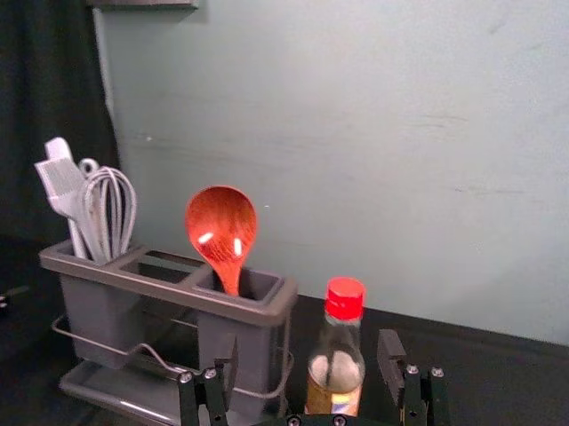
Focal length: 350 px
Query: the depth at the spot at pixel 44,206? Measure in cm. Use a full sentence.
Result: Measured from the camera, the spot at pixel 44,206 is 83.9 centimetres away.
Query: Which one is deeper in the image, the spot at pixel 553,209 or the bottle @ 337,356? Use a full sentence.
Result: Ranking the bottle @ 337,356 and the spot at pixel 553,209 by depth, the farther comes out as the spot at pixel 553,209.
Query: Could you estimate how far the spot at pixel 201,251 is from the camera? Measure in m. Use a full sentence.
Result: The spot at pixel 201,251 has a depth from the camera of 0.301 metres.
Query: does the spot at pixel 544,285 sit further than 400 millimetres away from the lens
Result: yes
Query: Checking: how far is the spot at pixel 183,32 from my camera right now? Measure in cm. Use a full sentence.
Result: The distance between the lens and the spot at pixel 183,32 is 79.4 centimetres.
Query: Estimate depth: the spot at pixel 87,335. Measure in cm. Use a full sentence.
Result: The spot at pixel 87,335 lies at roughly 33.9 centimetres from the camera.
